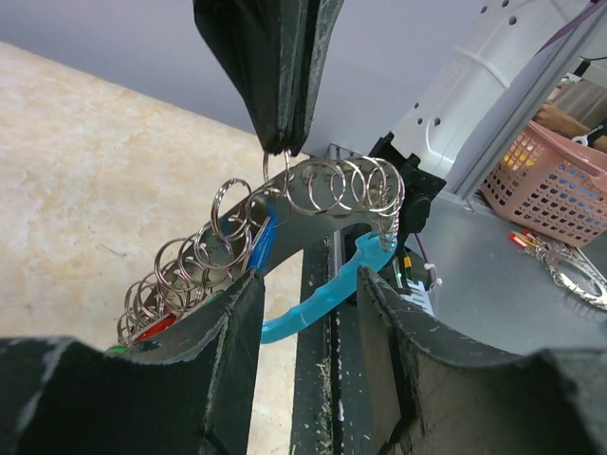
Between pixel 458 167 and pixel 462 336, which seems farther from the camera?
pixel 458 167

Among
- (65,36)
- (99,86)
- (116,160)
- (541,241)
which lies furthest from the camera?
(541,241)

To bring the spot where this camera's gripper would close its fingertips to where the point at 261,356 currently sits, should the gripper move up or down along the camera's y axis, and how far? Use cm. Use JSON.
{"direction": "down", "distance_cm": 9.4}

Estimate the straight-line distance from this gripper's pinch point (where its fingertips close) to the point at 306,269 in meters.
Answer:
0.303

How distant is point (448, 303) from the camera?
18.84 inches

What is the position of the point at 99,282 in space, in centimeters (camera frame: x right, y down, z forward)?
(-18.2, 4.7, 31.9)

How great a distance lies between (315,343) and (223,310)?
290 millimetres

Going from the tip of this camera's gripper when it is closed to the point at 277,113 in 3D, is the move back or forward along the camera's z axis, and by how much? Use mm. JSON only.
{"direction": "back", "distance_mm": 31}

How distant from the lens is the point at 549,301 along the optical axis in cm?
57.6

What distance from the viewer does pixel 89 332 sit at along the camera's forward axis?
0.928 ft

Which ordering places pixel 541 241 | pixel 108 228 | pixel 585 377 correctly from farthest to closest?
pixel 541 241
pixel 108 228
pixel 585 377

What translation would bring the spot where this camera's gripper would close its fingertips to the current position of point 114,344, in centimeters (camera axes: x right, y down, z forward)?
(-14.5, 6.7, 12.3)

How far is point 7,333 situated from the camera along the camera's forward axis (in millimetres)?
261

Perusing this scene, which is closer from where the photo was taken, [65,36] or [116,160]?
[116,160]

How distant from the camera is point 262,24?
124 mm

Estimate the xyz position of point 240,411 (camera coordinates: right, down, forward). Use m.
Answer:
(-0.020, 0.053, 0.106)

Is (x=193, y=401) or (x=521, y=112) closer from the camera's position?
(x=193, y=401)

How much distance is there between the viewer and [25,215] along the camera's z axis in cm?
34.2

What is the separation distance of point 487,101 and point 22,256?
43.9 cm

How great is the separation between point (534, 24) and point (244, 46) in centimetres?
29.6

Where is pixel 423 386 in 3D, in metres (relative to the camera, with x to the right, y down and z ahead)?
(0.020, 0.027, 0.064)

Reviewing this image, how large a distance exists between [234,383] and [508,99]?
0.741 metres

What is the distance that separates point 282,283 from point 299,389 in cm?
11.5

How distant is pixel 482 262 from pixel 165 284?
1.817ft

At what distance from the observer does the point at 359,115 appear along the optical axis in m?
0.708

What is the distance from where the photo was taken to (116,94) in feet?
1.901

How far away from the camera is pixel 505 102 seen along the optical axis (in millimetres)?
673
